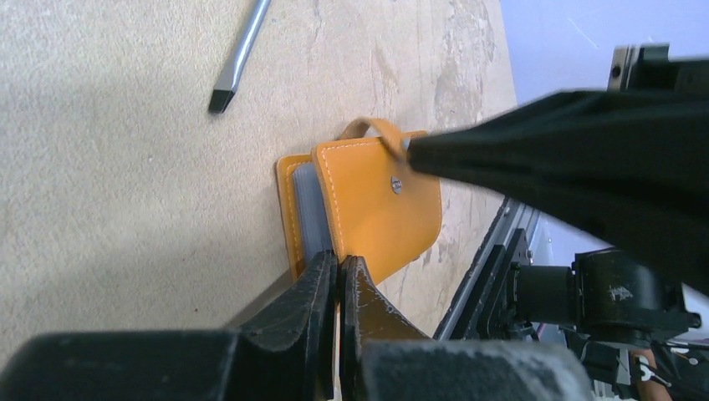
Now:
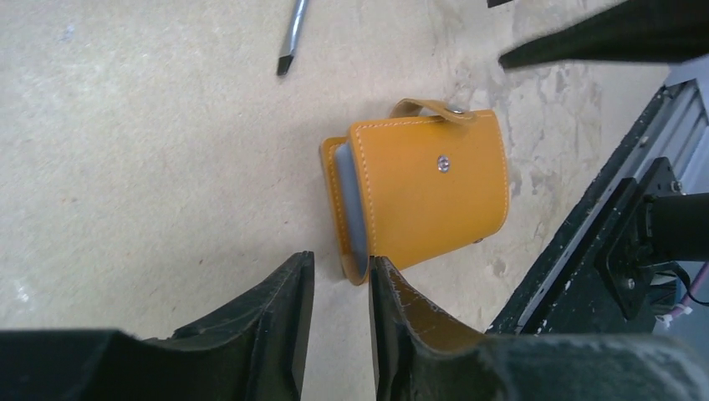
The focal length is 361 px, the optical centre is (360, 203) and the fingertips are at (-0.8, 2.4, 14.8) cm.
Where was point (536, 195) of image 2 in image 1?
[441, 263]
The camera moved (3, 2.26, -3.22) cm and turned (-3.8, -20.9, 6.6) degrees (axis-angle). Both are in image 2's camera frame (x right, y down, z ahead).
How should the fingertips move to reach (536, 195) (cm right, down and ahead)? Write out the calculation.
In image 1: (441, 263)
Lens distortion: small
Without the rotation = (441, 263) rotated by (3.8, 20.9, -6.6) degrees = (604, 227)
Parallax in x = 604 - 536 = 68 px
Pixels from centre = 604 - 360 = 244 px
Depth = (focal length * move right - pixels from centre * move ahead) / parallax = (361 * 3 - 244 * (-3.22)) / 68 = (1083 - (-785.68)) / 68 = 1868.68 / 68 = 27.5 cm
Right of the camera ~ 13.6 cm
Down from the camera ~ -0.7 cm
Offset = (right, down, depth) - fingertips = (13.6, -0.7, 27.5) - (-0.8, 2.4, 14.8) = (14.4, -3.1, 12.7) cm
Between the fingers? no
